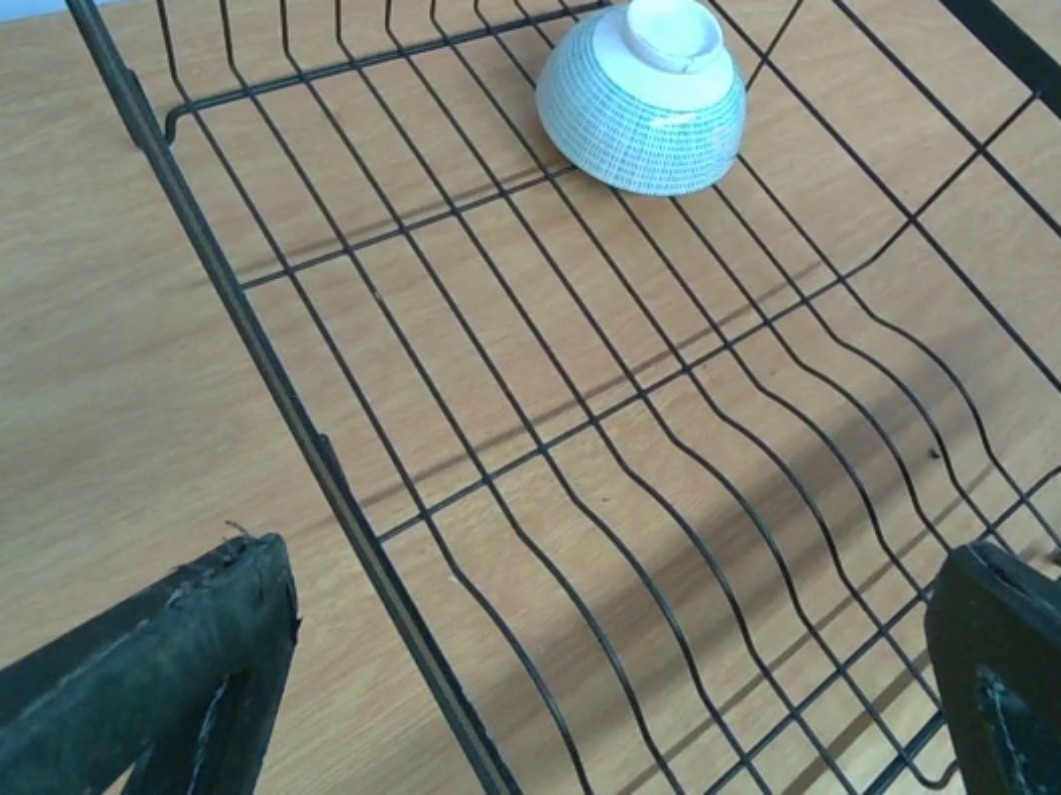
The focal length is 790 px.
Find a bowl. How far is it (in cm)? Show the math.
Position in the image: (640, 93)
Endpoints: (604, 8), (678, 193)
Span in the image = √((678 - 604)² + (193 - 8)²) = 199 px
Real span ≈ 9.6 cm
Distance from the camera = focal length · real span / span in the image = 790 · 9.6 / 199 = 38.1 cm
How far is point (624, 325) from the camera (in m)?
0.38
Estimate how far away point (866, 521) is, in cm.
35.9
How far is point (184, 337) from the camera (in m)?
0.32
